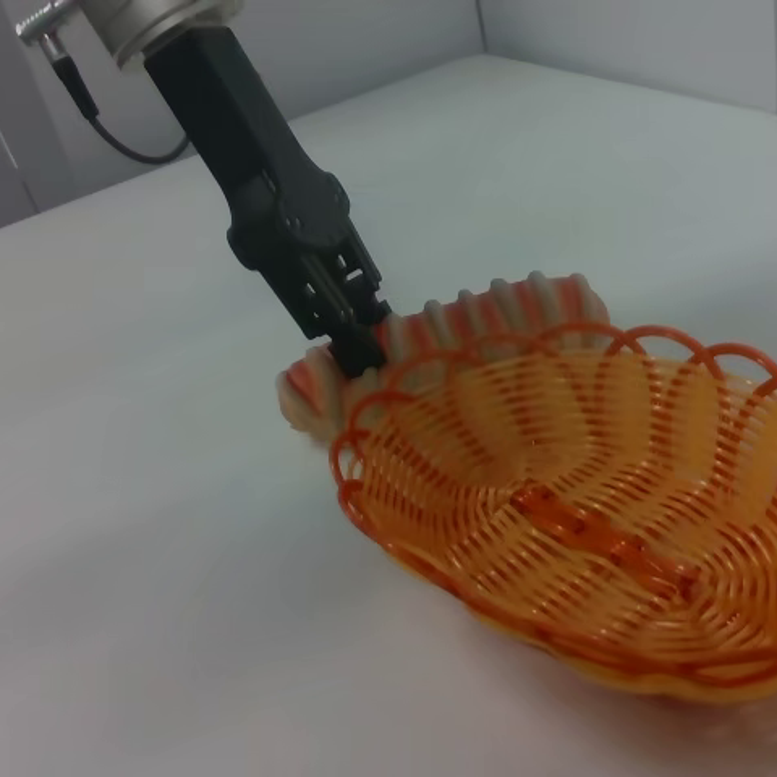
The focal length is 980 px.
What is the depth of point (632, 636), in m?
0.296
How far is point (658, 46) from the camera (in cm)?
73.9
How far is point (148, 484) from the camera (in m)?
0.441
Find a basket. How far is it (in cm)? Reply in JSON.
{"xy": [617, 520], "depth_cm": 33.8}
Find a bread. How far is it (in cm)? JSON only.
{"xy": [489, 309], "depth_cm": 42.2}
